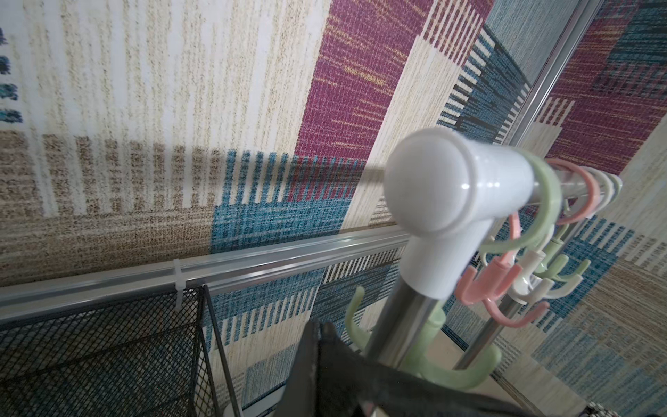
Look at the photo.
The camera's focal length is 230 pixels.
- Camera-to-point at (x=351, y=251) range, in millimeters?
= 363
- is the point at (x=509, y=55) further away than 1000 mm from cam
= nope
- Of the two, the point at (x=102, y=71) and the point at (x=480, y=80), which is closest to the camera?
= point at (x=102, y=71)
- depth of the point at (x=406, y=65)
Answer in millimeters.
= 301
